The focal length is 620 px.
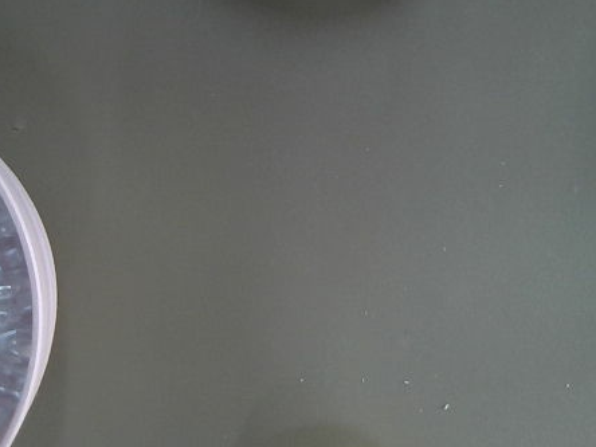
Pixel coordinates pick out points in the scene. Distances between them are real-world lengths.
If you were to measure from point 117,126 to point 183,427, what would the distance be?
16.5cm

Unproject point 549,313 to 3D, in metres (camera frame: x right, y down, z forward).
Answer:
(0.134, 0.048, 0.339)

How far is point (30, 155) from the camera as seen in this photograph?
0.33 metres

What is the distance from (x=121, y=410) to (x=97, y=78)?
0.18 meters

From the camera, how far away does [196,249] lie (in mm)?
331

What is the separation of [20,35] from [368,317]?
0.24 m

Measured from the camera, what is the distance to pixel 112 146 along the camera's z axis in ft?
1.07

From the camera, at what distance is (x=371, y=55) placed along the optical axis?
328 mm

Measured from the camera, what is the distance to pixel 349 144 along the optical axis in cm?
33.1

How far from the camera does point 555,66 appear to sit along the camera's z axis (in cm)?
33.2

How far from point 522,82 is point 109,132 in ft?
0.73

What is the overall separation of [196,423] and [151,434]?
0.083 ft

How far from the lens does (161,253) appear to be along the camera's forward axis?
1.086ft

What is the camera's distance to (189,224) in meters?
0.33

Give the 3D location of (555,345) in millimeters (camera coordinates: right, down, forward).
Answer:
(137, 65, 340)

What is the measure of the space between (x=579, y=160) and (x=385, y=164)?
103mm

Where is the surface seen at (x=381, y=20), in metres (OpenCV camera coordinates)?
(0.045, -0.108, 0.327)

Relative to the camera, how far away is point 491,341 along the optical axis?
339 millimetres
